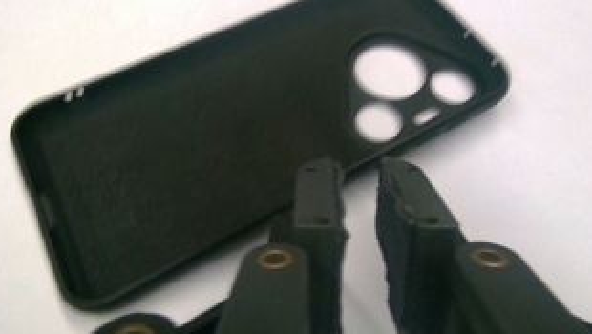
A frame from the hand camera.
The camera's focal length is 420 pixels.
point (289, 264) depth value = 3in
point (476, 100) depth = 6in
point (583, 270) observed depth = 5in
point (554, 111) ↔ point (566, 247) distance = 2in
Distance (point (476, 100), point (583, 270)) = 3in
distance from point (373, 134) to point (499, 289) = 4in
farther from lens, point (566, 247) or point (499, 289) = Point (566, 247)
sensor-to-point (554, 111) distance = 6in
